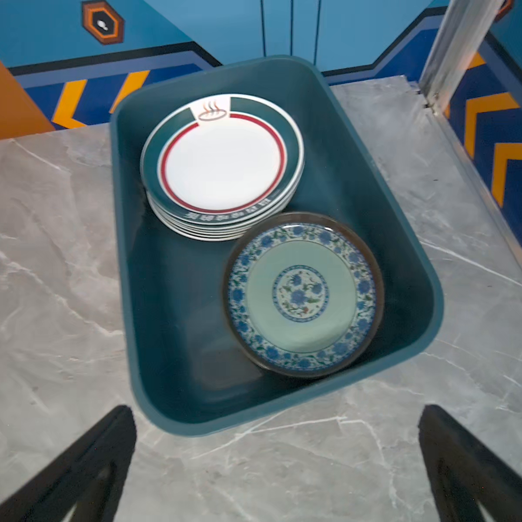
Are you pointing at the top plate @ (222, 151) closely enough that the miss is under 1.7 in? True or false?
false
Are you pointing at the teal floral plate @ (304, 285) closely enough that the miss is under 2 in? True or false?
false
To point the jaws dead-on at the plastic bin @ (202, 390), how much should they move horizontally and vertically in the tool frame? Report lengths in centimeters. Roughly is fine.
left 7, down 13
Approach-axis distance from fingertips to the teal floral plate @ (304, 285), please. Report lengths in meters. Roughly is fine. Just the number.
0.18
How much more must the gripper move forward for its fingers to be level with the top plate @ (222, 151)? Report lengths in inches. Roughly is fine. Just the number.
12
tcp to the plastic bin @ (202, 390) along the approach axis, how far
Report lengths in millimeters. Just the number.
125
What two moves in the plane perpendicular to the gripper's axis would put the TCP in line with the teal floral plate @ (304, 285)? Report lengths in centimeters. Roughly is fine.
right 3, down 7
